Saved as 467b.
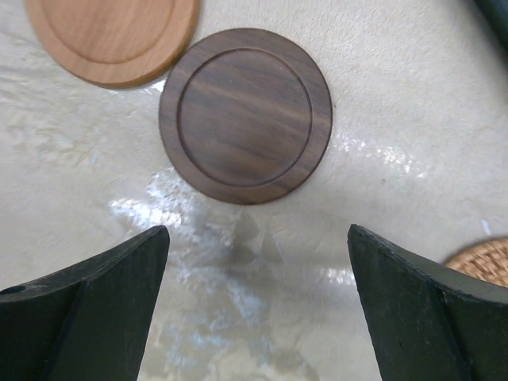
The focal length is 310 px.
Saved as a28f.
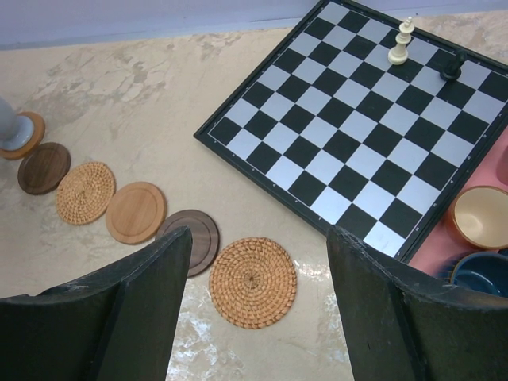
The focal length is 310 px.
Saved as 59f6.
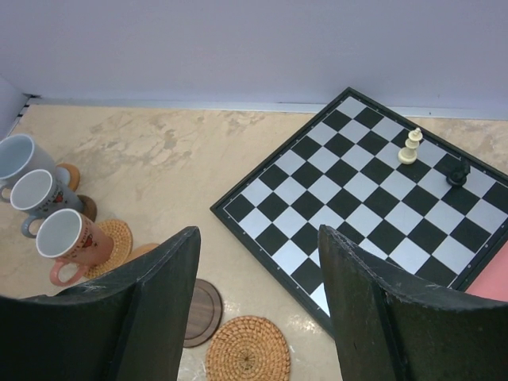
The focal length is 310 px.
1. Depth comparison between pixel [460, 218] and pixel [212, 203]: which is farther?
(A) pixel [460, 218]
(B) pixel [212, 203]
(B) pixel [212, 203]
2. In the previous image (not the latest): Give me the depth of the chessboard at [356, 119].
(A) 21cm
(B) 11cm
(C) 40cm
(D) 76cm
(C) 40cm
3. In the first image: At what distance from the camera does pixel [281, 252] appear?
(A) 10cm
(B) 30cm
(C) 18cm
(C) 18cm
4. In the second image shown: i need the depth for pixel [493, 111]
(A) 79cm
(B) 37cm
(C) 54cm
(B) 37cm
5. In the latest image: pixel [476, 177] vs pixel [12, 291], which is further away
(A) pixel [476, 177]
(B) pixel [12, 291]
(B) pixel [12, 291]
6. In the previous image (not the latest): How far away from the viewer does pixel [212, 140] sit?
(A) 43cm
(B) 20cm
(A) 43cm
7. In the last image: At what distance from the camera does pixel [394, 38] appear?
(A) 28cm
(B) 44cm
(B) 44cm
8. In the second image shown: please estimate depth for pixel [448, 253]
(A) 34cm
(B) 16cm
(A) 34cm
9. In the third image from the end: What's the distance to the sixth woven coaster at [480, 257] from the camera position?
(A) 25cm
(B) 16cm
(B) 16cm
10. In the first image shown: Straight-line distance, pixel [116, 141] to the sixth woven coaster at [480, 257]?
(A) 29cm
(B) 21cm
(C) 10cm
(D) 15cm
(B) 21cm
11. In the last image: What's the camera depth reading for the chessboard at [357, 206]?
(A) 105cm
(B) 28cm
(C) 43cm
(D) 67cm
(C) 43cm
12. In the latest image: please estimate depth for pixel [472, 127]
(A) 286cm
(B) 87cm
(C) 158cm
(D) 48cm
(D) 48cm
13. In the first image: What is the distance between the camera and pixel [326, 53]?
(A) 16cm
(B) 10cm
(A) 16cm
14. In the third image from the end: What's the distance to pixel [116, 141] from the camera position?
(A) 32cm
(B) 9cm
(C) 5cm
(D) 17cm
(D) 17cm
